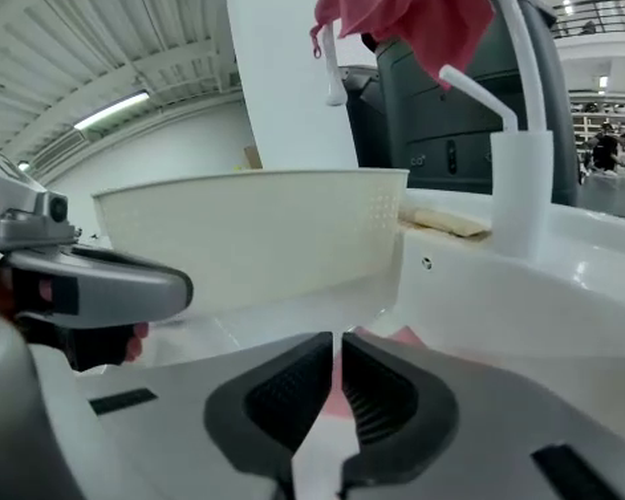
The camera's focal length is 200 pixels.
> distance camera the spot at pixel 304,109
~46 cm.
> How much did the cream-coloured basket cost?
Can't tell from the photo.
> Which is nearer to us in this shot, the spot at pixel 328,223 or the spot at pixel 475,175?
The spot at pixel 328,223.
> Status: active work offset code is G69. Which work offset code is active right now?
The active work offset code is G69.
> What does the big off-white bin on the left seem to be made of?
It seems to be made of plastic.
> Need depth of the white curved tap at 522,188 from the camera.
~11 cm.
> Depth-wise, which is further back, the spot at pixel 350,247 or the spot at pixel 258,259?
The spot at pixel 350,247.
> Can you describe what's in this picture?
A gripper with dark fingertips is over a white basin with a white tap, with a cream basket, reddish-pink cloth and another robotic gripper nearby in a large indoor space.
